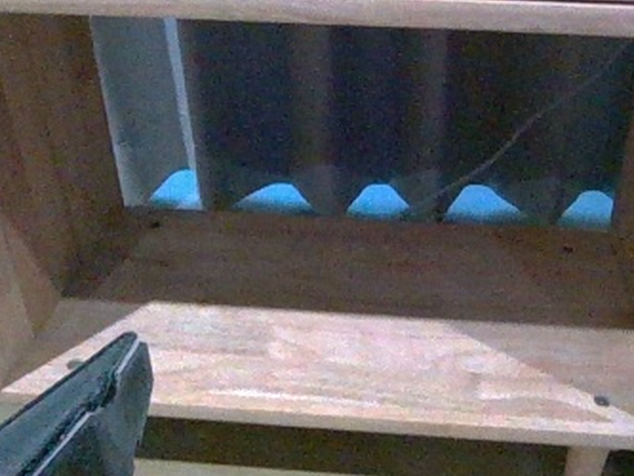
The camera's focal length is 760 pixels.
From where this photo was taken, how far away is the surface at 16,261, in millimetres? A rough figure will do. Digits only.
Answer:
666
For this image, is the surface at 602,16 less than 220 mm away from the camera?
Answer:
No.
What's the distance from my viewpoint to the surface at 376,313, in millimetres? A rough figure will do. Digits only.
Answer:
723
